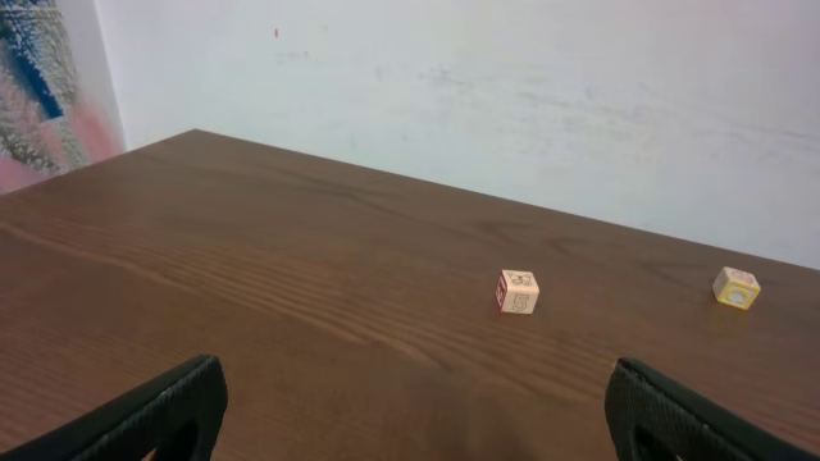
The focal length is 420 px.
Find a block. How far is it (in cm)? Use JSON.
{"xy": [516, 292], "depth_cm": 37.9}
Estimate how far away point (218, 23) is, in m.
0.667
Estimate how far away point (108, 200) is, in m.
0.481
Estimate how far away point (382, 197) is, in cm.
57.4
